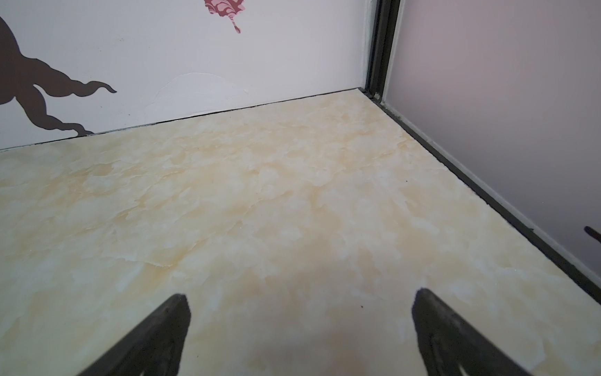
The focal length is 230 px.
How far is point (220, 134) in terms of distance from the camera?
0.40 meters

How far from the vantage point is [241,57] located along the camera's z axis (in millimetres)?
420

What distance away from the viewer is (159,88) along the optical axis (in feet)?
1.35

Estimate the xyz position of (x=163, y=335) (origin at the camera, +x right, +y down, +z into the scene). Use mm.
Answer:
(-47, 47, 82)

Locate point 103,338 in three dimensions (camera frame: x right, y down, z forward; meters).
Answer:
(-0.150, 0.106, 0.184)

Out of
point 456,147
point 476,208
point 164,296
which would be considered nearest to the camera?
point 164,296

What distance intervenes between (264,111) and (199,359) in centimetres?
38.1

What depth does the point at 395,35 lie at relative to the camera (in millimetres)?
416

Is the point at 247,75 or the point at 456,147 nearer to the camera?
the point at 456,147

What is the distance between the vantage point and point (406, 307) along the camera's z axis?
0.19m

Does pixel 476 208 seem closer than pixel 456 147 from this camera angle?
Yes

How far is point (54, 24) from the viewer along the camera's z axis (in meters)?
0.34

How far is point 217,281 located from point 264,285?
43 mm

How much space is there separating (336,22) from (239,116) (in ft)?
0.82

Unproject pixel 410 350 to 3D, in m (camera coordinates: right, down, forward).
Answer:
(0.077, 0.106, 0.168)

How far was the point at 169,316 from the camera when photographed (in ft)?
0.28

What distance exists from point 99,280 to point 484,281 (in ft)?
1.10

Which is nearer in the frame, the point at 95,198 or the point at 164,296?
the point at 164,296

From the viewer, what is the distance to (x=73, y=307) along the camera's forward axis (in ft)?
0.66

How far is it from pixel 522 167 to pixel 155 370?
0.37 m

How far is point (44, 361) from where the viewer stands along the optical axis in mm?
175

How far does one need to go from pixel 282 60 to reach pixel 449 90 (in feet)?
0.95

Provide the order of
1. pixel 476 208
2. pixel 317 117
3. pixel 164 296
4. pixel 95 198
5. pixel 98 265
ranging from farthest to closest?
1. pixel 317 117
2. pixel 95 198
3. pixel 476 208
4. pixel 98 265
5. pixel 164 296
